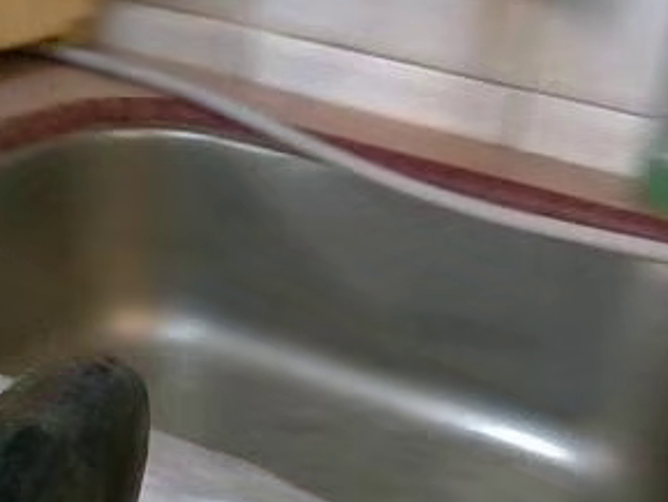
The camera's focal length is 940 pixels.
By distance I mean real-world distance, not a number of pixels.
[request] How much is the distance from the point at (x=324, y=429) to the point at (x=100, y=68)? Reply in plain English.
[reply] A string stretched from the point at (x=324, y=429) to the point at (x=100, y=68) would measure 11 inches.
[request] Quick one: depth of the point at (x=516, y=12)? Reply in plain English.
[reply] Relative to the camera, the point at (x=516, y=12) sits at a depth of 22 inches.
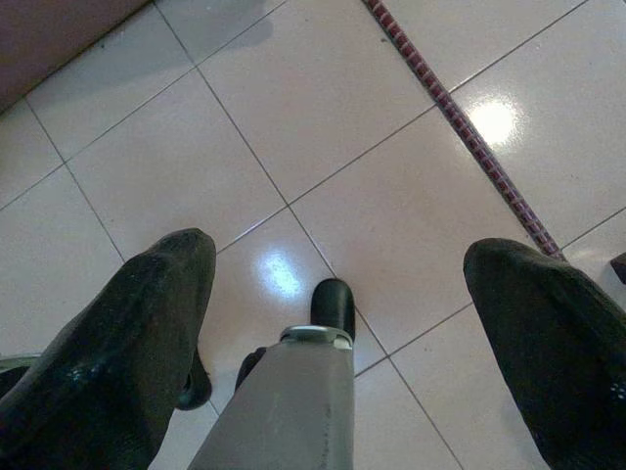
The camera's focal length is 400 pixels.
[request] How much is the distance from the point at (x=156, y=451) to the point at (x=436, y=156)? Reply in plain English.
[reply] A string stretched from the point at (x=156, y=451) to the point at (x=436, y=156) would measure 24 inches.
[request] Quick one: depth of the point at (x=156, y=451)? Reply in plain English.
[reply] Relative to the camera, the point at (x=156, y=451) sits at a depth of 3 inches.
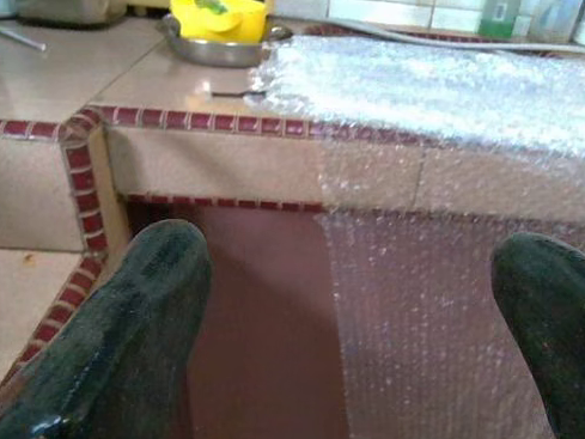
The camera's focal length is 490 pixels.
[request] How much is the distance from the point at (x=345, y=50) to the point at (x=121, y=221)? Reply in plain English.
[reply] A string stretched from the point at (x=345, y=50) to the point at (x=121, y=221) would measure 11 inches.
[request] Quick one: depth of the point at (x=345, y=50)? Reply in plain English.
[reply] Relative to the camera, the point at (x=345, y=50) sits at a depth of 19 inches.
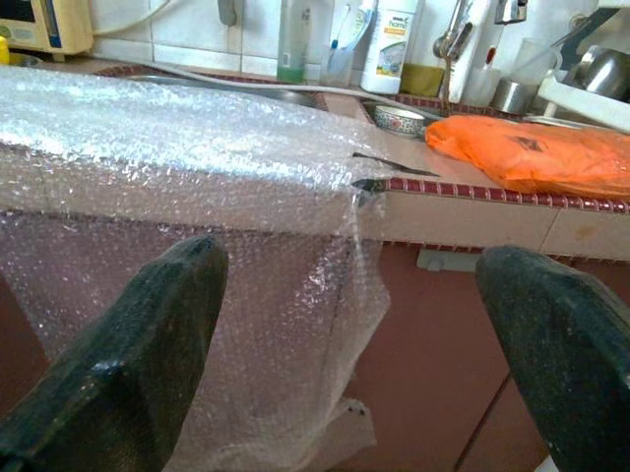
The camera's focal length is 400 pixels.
[request] How much is the distance from the point at (x=345, y=90) to the point at (x=444, y=262)? Reply in plain English.
[reply] A string stretched from the point at (x=345, y=90) to the point at (x=444, y=262) would measure 17 inches.
[request] Quick one: depth of the point at (x=87, y=194)? Reply in plain English.
[reply] Relative to the camera, the point at (x=87, y=194) sits at a depth of 16 inches.
